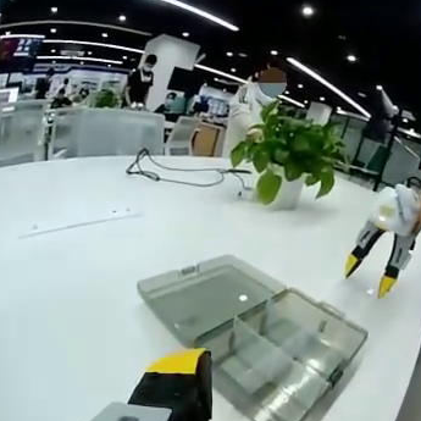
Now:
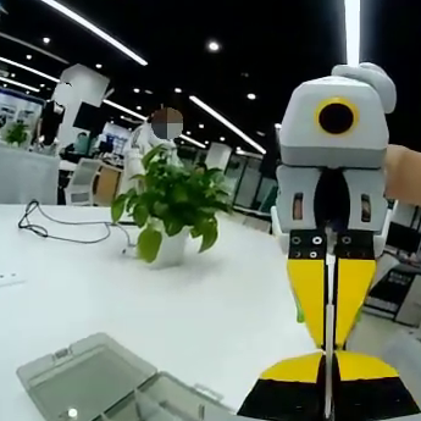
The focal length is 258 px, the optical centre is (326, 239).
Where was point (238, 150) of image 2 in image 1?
[339, 110]
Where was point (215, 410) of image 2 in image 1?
[338, 324]
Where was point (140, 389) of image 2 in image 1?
[273, 300]
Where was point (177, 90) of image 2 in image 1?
[273, 53]
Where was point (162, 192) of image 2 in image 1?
[284, 141]
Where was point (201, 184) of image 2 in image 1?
[322, 135]
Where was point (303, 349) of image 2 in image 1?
[407, 292]
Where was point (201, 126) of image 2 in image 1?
[300, 86]
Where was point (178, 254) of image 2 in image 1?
[294, 199]
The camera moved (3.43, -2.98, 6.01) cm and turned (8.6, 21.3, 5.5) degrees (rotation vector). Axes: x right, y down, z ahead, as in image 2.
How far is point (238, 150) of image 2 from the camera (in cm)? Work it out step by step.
Same point in image 1: (339, 110)
Lens distortion: too large to triangulate
Depth ≈ 477.8 cm
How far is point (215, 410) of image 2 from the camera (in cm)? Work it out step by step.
Same point in image 1: (338, 324)
Lens distortion: too large to triangulate
Depth ≈ 20.7 cm
